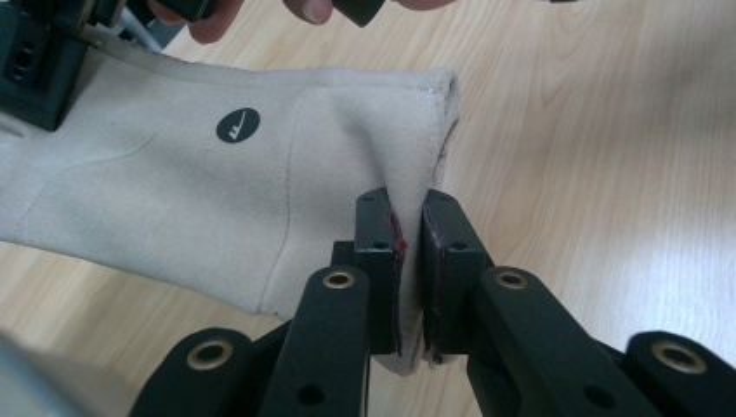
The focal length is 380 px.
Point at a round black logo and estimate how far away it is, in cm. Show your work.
Location: (238, 125)
Opposite edges: (220, 135), (258, 115)
Size in the image = √((258 − 220)² + (135 − 115)²) = 43 px
True size ≈ 1.6 cm
Depth = focal length × true size ÷ size in the image = 380 × 1.6 ÷ 43 = 14.1 cm
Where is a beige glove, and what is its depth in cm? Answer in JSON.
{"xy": [212, 214], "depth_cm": 13.5}
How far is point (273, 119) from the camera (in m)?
0.13
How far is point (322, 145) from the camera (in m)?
0.12
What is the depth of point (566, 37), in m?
0.29
